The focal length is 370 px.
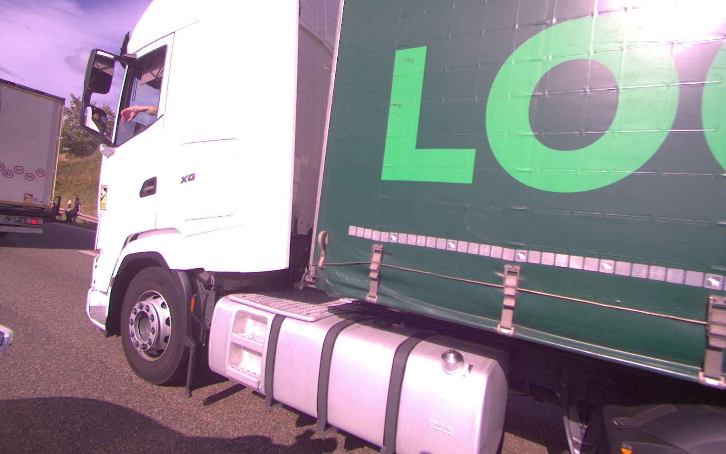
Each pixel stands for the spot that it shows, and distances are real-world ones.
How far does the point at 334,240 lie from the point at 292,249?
362 millimetres

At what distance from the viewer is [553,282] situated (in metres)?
1.61

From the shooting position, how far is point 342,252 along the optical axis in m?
2.15

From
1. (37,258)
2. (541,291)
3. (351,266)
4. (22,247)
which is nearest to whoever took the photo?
(541,291)

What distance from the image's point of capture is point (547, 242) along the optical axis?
1637mm

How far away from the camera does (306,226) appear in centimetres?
308

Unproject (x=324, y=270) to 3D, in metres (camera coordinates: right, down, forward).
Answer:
(-0.24, 0.19, 2.25)

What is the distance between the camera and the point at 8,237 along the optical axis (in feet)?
38.6

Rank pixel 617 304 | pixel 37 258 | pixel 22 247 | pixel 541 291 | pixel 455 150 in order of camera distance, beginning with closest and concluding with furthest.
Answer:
pixel 617 304 → pixel 541 291 → pixel 455 150 → pixel 37 258 → pixel 22 247

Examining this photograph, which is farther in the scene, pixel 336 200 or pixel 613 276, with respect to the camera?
pixel 336 200

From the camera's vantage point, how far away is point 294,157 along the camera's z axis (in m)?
2.40

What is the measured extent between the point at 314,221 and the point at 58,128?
10829 millimetres

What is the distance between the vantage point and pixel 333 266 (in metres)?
2.15

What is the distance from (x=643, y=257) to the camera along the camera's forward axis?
4.87 ft

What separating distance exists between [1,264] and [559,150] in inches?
395

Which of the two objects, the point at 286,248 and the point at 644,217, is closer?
the point at 644,217

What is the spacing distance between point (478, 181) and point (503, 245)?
1.06 feet

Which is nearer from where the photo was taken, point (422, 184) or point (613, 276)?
point (613, 276)

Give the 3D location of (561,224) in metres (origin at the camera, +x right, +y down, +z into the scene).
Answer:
(0.84, -0.05, 1.60)

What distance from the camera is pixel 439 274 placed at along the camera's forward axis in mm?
1870

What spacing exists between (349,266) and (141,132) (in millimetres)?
2751

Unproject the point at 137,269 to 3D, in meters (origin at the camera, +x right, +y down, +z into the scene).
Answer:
(-2.14, 0.30, 3.51)

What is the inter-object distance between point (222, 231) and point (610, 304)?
95.4 inches
